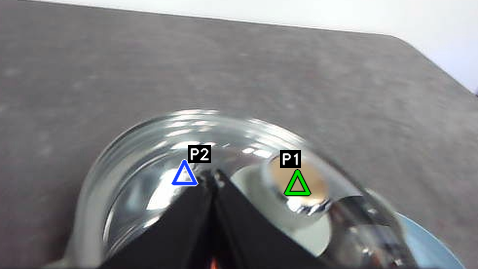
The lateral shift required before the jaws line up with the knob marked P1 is 4.9 cm to the right.
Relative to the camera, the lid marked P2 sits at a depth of 36.0 cm.
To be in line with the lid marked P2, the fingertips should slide 2.2 cm to the left.
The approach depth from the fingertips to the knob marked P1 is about 10.6 cm.
